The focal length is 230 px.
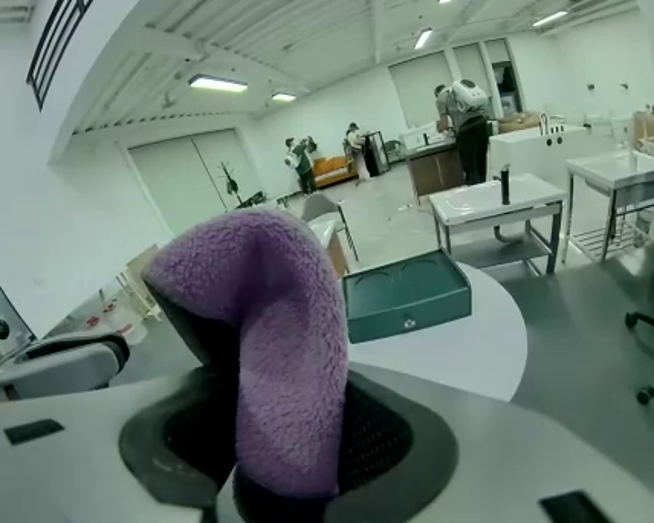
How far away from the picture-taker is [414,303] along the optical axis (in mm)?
413

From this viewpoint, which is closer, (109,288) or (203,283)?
(203,283)

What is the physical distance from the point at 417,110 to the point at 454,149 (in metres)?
2.801

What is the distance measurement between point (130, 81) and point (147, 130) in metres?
1.461

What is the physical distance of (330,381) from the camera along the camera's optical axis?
0.253 ft

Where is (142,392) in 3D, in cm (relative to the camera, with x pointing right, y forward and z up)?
(-6.0, 5.8, -4.6)

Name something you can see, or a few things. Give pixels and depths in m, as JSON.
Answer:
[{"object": "box", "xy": [407, 294], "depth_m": 0.439}, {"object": "table", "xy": [483, 343], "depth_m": 0.361}]

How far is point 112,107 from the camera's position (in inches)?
68.99

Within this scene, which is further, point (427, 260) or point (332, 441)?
point (427, 260)

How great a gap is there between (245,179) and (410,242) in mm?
4367

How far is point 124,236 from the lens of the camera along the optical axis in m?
2.406

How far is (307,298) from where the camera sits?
0.080 metres

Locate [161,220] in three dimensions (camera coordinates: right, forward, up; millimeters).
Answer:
(-2577, 3006, 620)

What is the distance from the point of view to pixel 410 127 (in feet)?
16.232

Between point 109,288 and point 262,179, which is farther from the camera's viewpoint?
point 262,179

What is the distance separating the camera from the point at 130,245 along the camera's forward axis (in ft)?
8.150

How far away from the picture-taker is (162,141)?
313.6cm

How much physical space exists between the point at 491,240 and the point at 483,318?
125.7 cm
